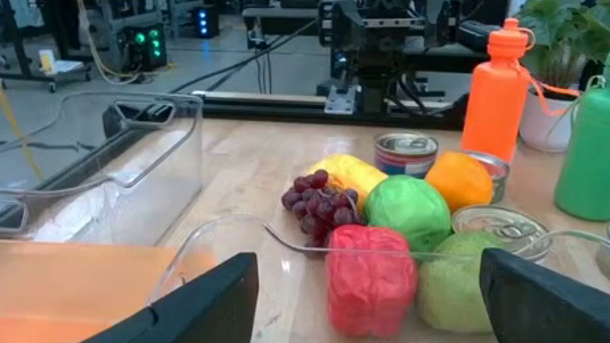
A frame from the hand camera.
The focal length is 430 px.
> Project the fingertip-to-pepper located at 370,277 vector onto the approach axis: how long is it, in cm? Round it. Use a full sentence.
Depth-wise, along the approach, the pepper located at 370,277 lies in front of the fingers by 16 cm.
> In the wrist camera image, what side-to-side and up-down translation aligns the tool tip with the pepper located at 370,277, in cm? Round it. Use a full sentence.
Getting the TCP in line with the pepper located at 370,277 takes 2 cm to the right and 10 cm down.
